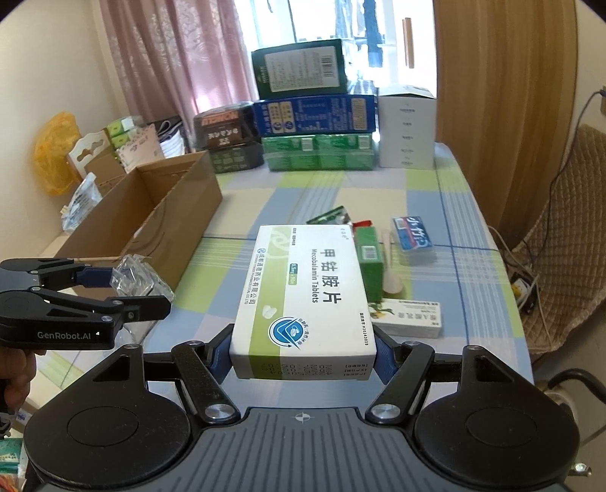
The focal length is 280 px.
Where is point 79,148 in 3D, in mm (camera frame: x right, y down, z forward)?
(-1238, -626, 1119)

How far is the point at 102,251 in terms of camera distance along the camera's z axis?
0.484 meters

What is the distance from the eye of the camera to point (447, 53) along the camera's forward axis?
515 mm

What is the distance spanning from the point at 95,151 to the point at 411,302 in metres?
1.750

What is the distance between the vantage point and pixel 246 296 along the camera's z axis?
0.135 metres

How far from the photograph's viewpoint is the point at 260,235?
174 mm

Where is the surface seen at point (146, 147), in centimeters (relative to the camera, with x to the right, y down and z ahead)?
(-82.0, -59.8, 124.3)

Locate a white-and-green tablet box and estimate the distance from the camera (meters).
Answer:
[303,295], 0.134 meters

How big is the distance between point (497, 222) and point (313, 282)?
998 mm

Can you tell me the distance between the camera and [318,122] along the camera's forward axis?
571mm

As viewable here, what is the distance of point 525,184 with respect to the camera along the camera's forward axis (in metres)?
0.708

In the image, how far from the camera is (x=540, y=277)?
2.225 ft

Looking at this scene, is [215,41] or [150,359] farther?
[215,41]

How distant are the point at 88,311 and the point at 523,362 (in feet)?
1.422

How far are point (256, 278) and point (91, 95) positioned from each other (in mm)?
2246

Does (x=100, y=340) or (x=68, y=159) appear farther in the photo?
(x=68, y=159)

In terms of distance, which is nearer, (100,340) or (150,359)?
(150,359)

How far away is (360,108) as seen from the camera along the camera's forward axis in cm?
52.5
